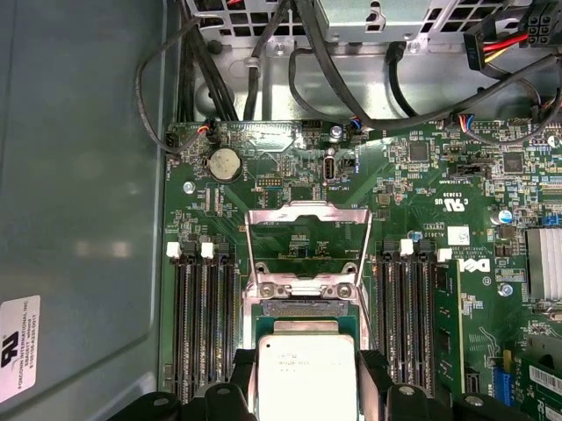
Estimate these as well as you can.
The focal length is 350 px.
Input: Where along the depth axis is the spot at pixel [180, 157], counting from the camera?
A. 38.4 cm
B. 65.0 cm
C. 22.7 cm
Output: C
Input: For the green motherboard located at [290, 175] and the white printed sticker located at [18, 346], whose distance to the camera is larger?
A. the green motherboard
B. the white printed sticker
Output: A
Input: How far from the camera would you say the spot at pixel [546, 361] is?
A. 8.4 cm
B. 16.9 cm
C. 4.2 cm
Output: B
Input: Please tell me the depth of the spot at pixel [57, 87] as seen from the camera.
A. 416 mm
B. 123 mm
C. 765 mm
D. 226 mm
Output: B
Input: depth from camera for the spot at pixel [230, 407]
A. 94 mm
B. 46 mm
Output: A
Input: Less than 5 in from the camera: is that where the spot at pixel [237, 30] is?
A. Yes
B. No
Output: B
